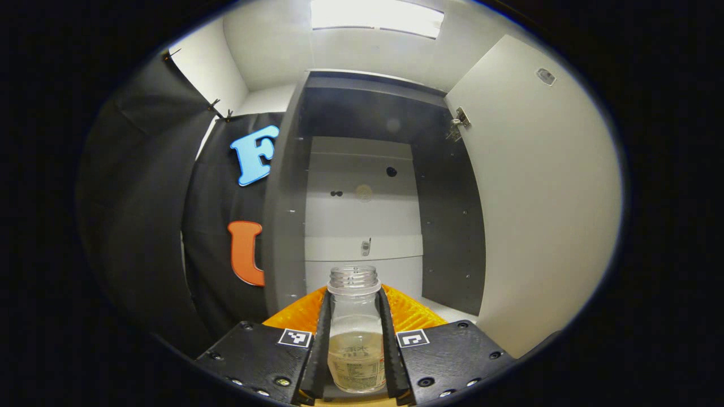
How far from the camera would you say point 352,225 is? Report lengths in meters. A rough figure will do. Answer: It's about 0.48 m away.
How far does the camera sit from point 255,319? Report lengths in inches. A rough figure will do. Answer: It's about 19 in away.
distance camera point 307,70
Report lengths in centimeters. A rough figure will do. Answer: That's 28 cm.
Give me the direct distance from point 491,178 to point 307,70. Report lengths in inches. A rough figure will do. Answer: Somewhere around 18 in.
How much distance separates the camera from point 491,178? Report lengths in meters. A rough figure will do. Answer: I'd say 0.26 m.
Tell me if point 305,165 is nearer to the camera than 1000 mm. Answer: yes
